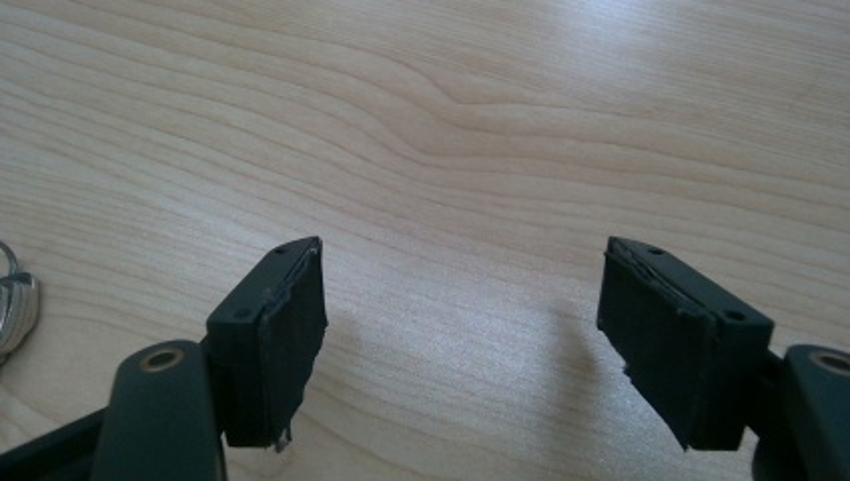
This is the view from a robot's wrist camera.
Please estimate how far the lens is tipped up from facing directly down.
27°

